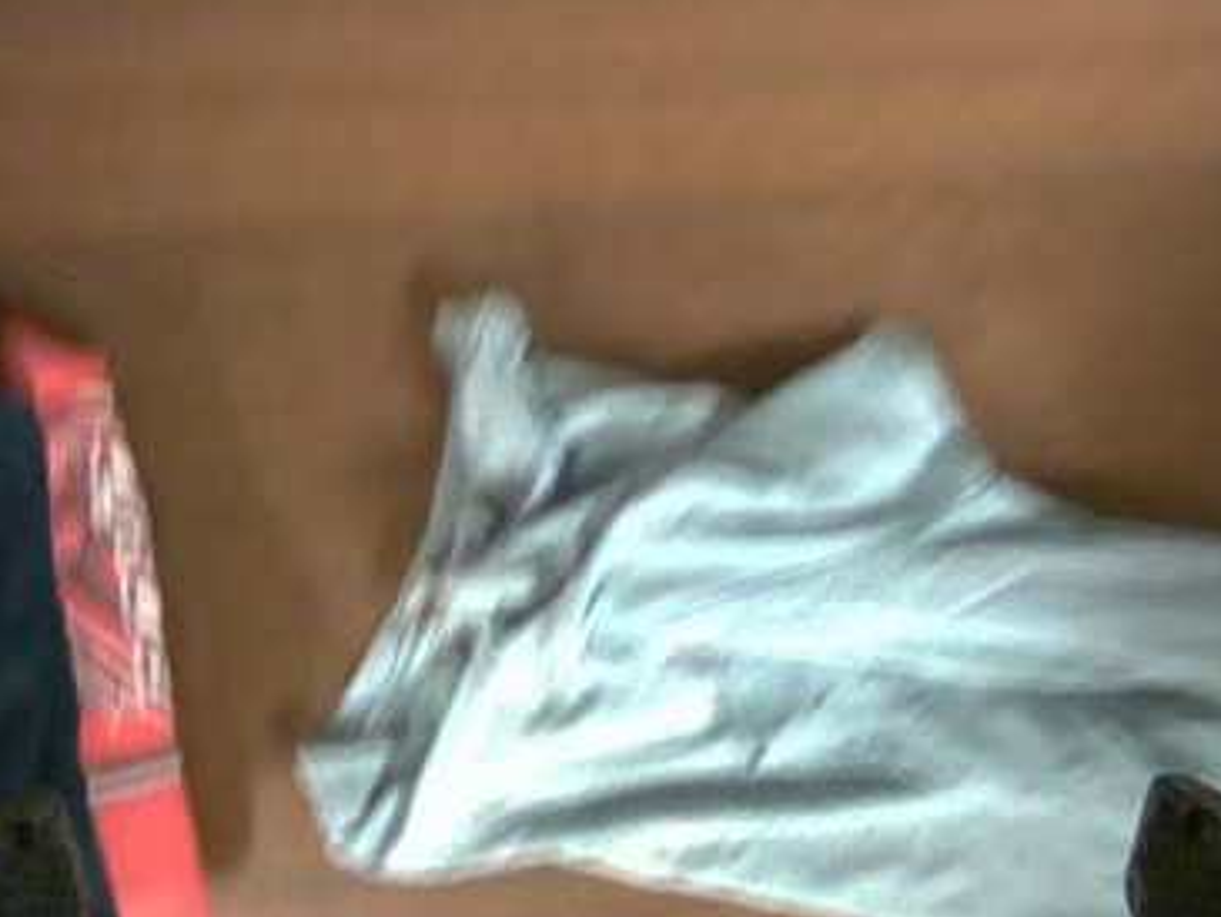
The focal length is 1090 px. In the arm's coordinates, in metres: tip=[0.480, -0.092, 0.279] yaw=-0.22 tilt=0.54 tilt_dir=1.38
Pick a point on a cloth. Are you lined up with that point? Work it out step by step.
Cloth: pixel (794, 674)
Where the gripper would land: (622, 634)
Gap right in the picture ~ 0.057 m
Gap up in the picture ~ -0.015 m
Picture right, in the arm's axes = (cos(yaw), sin(yaw)) = (cos(-0.22), sin(-0.22)) = (0.976, -0.218)
Picture up, in the arm's axes = (-sin(yaw), cos(yaw)) = (0.218, 0.976)
Move = gap right * picture right + gap up * picture up = 0.057 * (0.976, -0.218) + (-0.015) * (0.218, 0.976) = (0.052, -0.027) m
Target = tip + move = (0.480, -0.092) + (0.052, -0.027) = (0.532, -0.119) m
Length of the move = sqrt(0.052**2 + (-0.027)**2) = 0.059 m
Lined up (within 0.02 m)? 0.059 >= 0.02, so no
